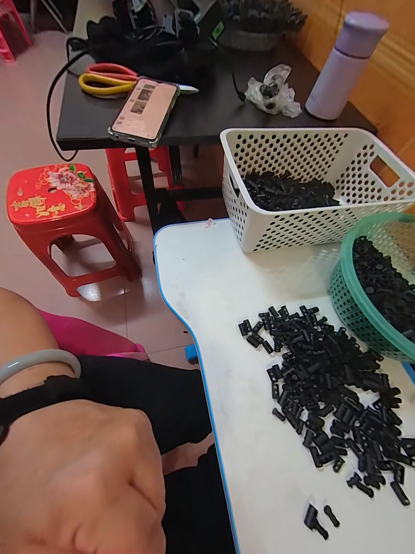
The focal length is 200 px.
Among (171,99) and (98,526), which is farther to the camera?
(171,99)

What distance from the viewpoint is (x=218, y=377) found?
274 mm

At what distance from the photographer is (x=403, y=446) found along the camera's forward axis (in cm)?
25.3

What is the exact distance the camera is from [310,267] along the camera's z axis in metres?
0.372

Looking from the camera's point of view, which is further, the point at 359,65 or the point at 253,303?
the point at 359,65

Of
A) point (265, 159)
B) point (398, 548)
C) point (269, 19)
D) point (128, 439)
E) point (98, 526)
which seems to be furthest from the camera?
point (269, 19)

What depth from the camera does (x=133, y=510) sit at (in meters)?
0.101

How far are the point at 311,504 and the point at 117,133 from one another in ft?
1.757

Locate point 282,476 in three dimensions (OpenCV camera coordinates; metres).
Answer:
(0.085, 0.226, 0.231)

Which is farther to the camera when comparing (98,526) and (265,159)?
(265,159)

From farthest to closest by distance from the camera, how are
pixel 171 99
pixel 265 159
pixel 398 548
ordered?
1. pixel 265 159
2. pixel 171 99
3. pixel 398 548

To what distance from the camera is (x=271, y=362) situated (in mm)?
285

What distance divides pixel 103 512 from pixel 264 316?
0.263 meters

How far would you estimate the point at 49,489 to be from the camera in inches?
3.79

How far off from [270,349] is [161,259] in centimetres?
22.2

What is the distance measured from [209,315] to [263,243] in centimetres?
15.0

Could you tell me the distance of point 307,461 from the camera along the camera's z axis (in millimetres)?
237

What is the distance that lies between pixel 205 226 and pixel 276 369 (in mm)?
269

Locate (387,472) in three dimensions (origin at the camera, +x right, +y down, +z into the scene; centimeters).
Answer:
(21.2, 23.1, 24.0)

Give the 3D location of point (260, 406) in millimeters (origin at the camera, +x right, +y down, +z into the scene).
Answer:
(67, 166, 259)

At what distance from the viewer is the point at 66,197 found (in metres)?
0.657

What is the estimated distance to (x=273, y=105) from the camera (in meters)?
0.395

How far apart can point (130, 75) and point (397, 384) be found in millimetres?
692
